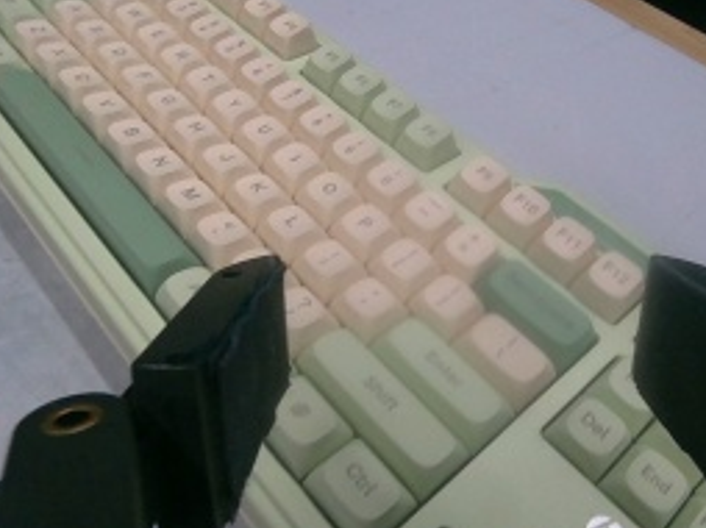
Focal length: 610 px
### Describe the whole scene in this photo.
A computer keyboard with pale pink and green keycaps lies at an angle on a light grey-blue surface. Two black gripper fingers reach into the view from the lower left and the right edge.

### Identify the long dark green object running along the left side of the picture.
It is the space bar of a keyboard.

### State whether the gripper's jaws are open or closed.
Open

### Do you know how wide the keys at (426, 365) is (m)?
about 0.015 metres

